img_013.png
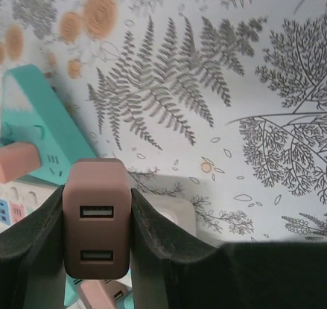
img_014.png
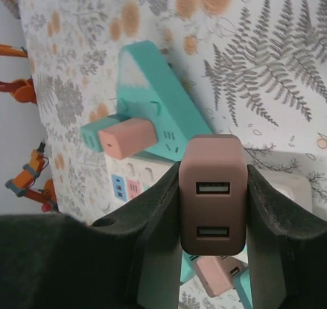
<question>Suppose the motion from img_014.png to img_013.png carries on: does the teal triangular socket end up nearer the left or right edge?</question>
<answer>left</answer>
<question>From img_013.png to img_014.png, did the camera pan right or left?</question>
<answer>left</answer>
